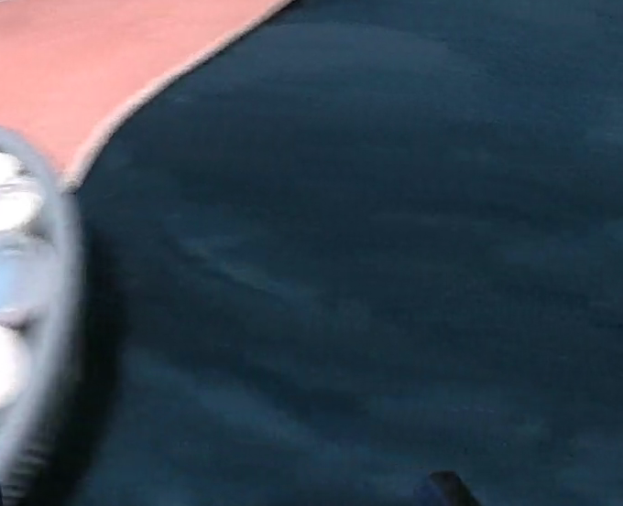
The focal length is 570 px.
farther object (pixel 578,143 | pixel 53,337) ... pixel 578,143
depth to the blue cover near 437,190 (inches) ... 11.1
Euclidean distance pixel 595,141 to the blue cover near 437,190 (inches) ... 4.5
distance from camera to pixel 282,357 (inches) ... 9.3
farthest of pixel 595,141 and pixel 550,485 ... pixel 595,141
